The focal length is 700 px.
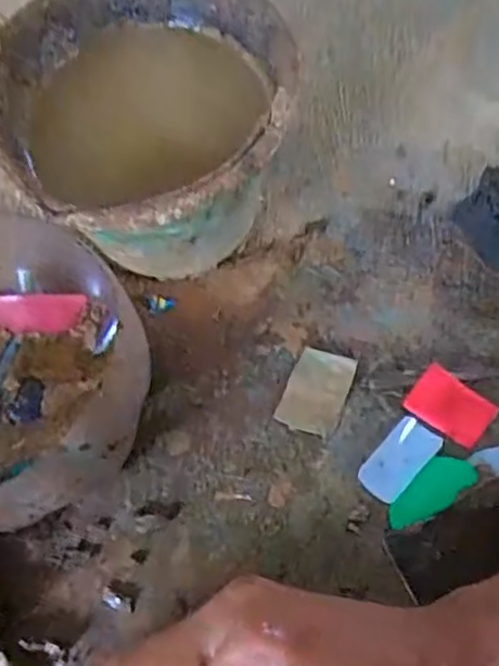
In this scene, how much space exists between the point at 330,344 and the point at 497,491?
19.9 cm

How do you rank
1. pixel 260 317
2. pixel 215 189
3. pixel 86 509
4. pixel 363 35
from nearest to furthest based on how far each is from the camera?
pixel 215 189, pixel 86 509, pixel 260 317, pixel 363 35

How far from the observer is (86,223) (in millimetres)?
542

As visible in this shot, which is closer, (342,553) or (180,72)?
(342,553)

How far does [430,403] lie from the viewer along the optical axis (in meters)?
0.60

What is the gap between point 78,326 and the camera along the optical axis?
2.138ft

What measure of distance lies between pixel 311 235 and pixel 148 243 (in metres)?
0.18

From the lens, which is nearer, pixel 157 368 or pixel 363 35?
pixel 157 368

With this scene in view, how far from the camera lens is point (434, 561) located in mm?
547

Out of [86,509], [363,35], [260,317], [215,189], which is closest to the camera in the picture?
[215,189]

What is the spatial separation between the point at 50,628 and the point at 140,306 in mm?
303

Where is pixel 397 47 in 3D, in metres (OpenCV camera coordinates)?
(0.163, -0.305, 0.798)

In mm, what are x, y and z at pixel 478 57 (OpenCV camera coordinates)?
(251, -295, 792)

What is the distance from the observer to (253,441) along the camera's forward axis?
60.9cm

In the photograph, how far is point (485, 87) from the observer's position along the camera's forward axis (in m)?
0.80

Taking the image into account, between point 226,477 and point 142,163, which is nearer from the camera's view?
point 226,477

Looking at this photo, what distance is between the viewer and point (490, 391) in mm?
605

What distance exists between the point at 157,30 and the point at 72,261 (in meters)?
0.22

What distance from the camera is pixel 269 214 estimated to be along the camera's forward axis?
719 mm

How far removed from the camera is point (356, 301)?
66.6 centimetres

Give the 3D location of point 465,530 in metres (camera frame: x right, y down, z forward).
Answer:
(0.180, 0.164, 0.554)

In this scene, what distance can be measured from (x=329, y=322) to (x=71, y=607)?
0.34 m

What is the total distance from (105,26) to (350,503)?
1.566ft
